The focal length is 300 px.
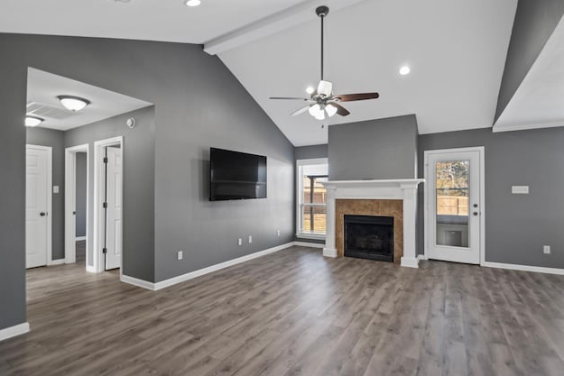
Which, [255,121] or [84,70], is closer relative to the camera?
[84,70]

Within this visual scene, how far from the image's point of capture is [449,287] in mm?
4164

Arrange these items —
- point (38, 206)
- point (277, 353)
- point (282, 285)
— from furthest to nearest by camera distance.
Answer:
1. point (38, 206)
2. point (282, 285)
3. point (277, 353)

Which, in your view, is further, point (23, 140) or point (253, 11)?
point (253, 11)

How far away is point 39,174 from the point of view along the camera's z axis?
5.19 m

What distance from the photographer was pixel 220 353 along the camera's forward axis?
2426mm

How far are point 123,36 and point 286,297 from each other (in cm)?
369

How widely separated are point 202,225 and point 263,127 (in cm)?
251

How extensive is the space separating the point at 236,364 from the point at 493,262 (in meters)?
5.11

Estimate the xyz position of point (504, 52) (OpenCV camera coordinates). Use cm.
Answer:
(293, -178, 389)

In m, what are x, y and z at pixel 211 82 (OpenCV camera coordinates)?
(-1.17, -1.75, 4.89)

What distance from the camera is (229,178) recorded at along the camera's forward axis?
16.2 feet

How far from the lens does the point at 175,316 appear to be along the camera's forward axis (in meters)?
3.14

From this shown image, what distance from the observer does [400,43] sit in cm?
409

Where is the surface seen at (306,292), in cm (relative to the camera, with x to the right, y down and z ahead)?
(32, 139, 393)

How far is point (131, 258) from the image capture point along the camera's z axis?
4.27 metres

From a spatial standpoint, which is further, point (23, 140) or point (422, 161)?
point (422, 161)

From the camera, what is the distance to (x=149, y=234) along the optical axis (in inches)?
159

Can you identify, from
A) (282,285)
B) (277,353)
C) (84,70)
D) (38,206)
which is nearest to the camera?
(277,353)

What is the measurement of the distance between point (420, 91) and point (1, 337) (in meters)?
6.02

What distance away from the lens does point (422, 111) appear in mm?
5269

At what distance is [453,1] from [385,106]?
2.02 m

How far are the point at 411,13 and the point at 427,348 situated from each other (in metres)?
3.72
